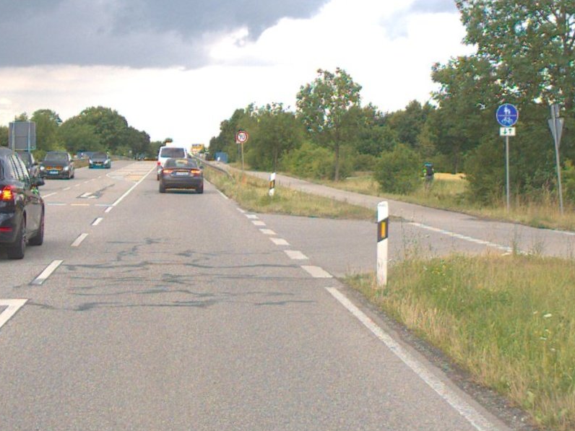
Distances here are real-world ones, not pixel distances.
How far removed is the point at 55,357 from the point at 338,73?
61383mm

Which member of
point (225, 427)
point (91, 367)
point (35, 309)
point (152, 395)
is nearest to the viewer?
point (225, 427)

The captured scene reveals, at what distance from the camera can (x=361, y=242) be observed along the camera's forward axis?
71.8ft

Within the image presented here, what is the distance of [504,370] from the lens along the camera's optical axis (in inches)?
329

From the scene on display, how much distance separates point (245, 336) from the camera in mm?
10241

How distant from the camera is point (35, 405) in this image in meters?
7.28

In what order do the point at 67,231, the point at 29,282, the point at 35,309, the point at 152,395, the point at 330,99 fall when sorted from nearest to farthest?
the point at 152,395, the point at 35,309, the point at 29,282, the point at 67,231, the point at 330,99

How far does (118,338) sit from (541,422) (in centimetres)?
423

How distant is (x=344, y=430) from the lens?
22.1 ft

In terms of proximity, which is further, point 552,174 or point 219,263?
point 552,174

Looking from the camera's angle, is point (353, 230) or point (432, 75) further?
point (432, 75)

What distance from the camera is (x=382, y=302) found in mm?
12548

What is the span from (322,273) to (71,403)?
28.9 feet

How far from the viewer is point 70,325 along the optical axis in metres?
10.7

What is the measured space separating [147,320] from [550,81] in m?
24.5

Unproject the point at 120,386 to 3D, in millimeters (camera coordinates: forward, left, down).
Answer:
(7936, 1133, 1110)

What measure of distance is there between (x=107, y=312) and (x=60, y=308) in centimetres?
59

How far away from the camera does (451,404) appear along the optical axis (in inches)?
298

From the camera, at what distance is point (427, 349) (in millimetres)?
9775

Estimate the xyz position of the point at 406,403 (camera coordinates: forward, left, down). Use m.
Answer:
(7.57, -0.75, 1.14)

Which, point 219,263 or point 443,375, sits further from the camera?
point 219,263

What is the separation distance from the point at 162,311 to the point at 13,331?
77.0 inches

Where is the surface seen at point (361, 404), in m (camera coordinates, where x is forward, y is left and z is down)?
(7.67, -0.47, 1.17)
